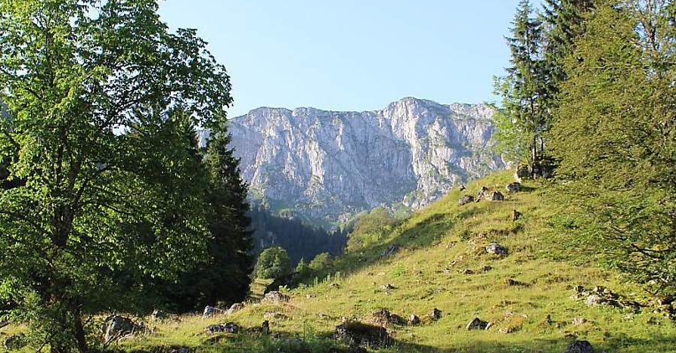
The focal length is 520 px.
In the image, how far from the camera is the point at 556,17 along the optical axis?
45.8 metres

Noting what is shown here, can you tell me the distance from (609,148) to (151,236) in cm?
1680

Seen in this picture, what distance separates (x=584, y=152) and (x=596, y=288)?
6438 millimetres

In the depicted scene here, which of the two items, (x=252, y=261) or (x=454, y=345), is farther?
(x=252, y=261)

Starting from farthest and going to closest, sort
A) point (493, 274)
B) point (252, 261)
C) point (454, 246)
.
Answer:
point (252, 261) > point (454, 246) > point (493, 274)

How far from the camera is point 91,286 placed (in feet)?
47.8

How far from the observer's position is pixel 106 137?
15262 millimetres

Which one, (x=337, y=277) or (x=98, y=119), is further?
(x=337, y=277)

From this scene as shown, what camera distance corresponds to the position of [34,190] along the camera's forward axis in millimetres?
14933

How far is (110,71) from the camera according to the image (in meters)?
15.4

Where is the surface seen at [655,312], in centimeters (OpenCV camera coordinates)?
(1194, 512, 1882)

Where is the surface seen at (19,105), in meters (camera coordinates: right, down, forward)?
(-8.58, -1.90, 14.69)

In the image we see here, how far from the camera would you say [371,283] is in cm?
3160

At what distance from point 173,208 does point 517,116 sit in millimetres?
35070

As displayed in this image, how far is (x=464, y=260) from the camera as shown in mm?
31122

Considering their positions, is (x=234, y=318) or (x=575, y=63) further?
(x=575, y=63)

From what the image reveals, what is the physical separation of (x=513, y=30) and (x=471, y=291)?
29.4 metres

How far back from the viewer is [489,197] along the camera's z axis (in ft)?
139

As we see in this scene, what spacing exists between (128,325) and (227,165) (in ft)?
86.1

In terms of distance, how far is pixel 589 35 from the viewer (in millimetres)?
25196

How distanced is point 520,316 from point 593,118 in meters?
8.45

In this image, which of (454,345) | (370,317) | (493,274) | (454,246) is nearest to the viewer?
(454,345)

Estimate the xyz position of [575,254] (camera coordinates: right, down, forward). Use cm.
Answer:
(905, 297, 1933)
